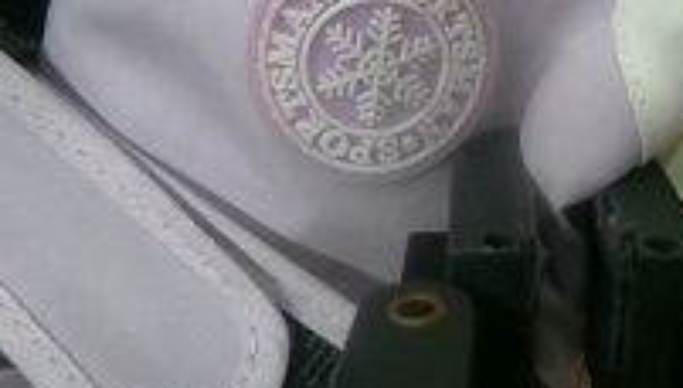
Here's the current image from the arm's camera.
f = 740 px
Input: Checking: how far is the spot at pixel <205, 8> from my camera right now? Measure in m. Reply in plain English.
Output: The camera sees the spot at pixel <205, 8> at a depth of 0.094 metres.
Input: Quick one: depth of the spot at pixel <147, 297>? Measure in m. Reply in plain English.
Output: From the look of it, the spot at pixel <147, 297> is 0.091 metres from the camera.
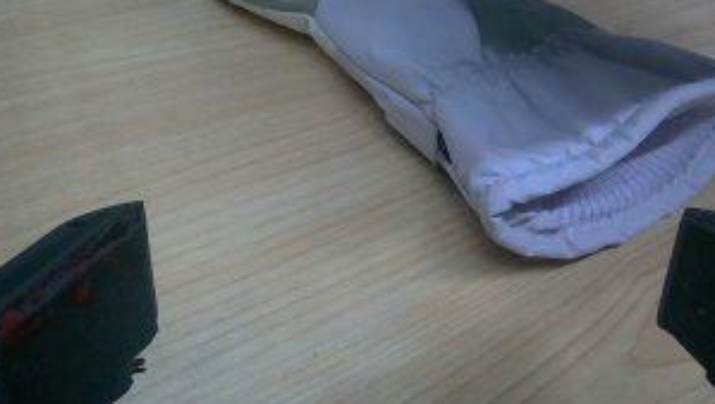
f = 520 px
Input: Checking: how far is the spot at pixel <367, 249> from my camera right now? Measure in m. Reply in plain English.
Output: The camera sees the spot at pixel <367, 249> at a depth of 0.158 metres.
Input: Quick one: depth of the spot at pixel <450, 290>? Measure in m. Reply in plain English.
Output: From the look of it, the spot at pixel <450, 290> is 0.148 metres from the camera.
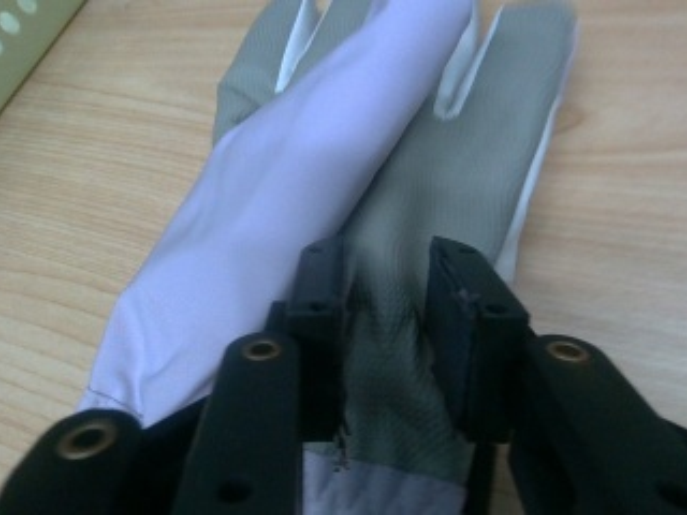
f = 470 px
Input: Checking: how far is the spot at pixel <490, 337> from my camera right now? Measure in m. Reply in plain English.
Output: The camera sees the spot at pixel <490, 337> at a depth of 0.072 metres.
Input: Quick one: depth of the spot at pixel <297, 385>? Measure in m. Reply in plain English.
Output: From the look of it, the spot at pixel <297, 385> is 0.062 metres from the camera.
